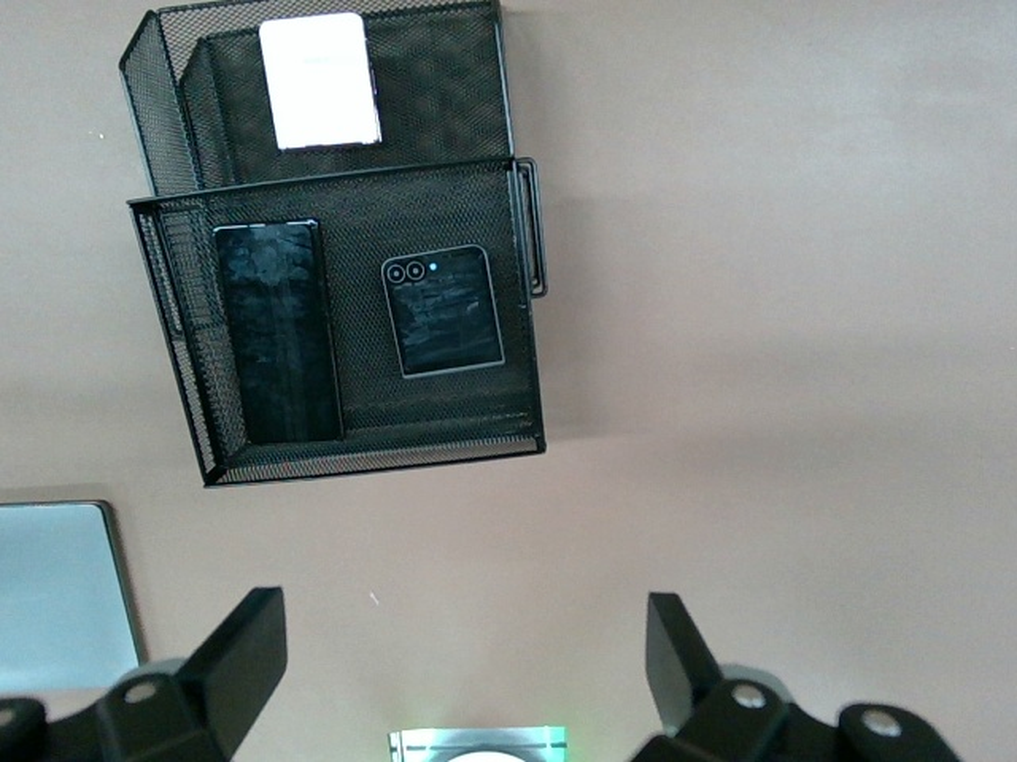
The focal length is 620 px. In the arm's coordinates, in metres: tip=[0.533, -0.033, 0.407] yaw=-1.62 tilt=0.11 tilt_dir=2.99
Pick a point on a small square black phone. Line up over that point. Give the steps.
Small square black phone: pixel (439, 292)
Where the gripper would land: (500, 347)
Error right in the picture ≈ -0.039 m
Error up in the picture ≈ 0.060 m
Picture right, in the arm's axes = (cos(yaw), sin(yaw)) = (cos(-1.62), sin(-1.62)) = (-0.049, -0.999)
Picture up, in the arm's axes = (-sin(yaw), cos(yaw)) = (0.999, -0.049)
Move = error right * picture right + error up * picture up = -0.039 * (-0.049, -0.999) + 0.060 * (0.999, -0.049) = (0.062, 0.036) m
Goal = tip + move = (0.533, -0.033) + (0.062, 0.036) = (0.595, 0.003) m
Length of the move = sqrt(0.062^2 + 0.036^2) = 0.072 m
Already lined up (within 0.02 m)? 0.072 >= 0.02, so no
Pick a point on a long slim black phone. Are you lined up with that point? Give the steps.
Long slim black phone: pixel (270, 262)
Where the gripper would land: (500, 347)
Error right in the picture ≈ -0.150 m
Error up in the picture ≈ 0.083 m
Picture right, in the arm's axes = (cos(yaw), sin(yaw)) = (cos(-1.62), sin(-1.62)) = (-0.049, -0.999)
Picture up, in the arm's axes = (-sin(yaw), cos(yaw)) = (0.999, -0.049)
Move = error right * picture right + error up * picture up = -0.150 * (-0.049, -0.999) + 0.083 * (0.999, -0.049) = (0.090, 0.146) m
Goal = tip + move = (0.533, -0.033) + (0.090, 0.146) = (0.623, 0.113) m
Length of the move = sqrt(0.090^2 + 0.146^2) = 0.172 m
Lined up (within 0.02 m)? 0.172 >= 0.02, so no
